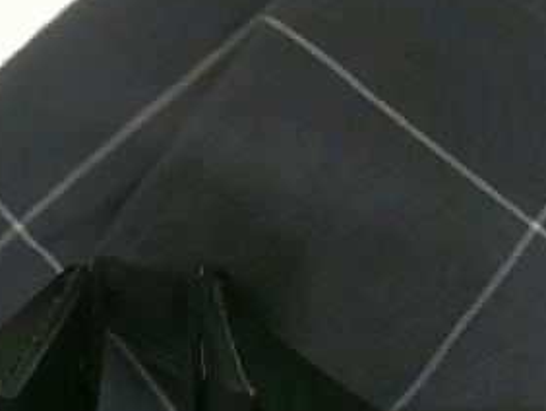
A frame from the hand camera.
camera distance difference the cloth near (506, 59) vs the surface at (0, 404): 3 inches
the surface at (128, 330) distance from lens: 6 inches
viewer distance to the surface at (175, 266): 6 inches
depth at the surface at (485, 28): 6 inches
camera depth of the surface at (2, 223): 6 inches
